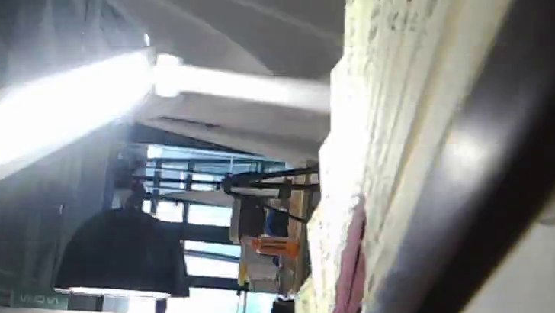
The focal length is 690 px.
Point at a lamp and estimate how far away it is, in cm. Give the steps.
Location: (123, 251)
Opposite edges: (65, 249), (182, 254)
Size in the image = sqrt((182 - 65)**2 + (254 - 249)**2) = 117 px
Real size ~ 63.2 cm
Distance from the camera = focal length * real size / size in the image = 690 * 63.2 / 117 = 372.7 cm
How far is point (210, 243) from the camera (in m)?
4.38
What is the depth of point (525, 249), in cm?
60.0
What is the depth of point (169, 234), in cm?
385.8
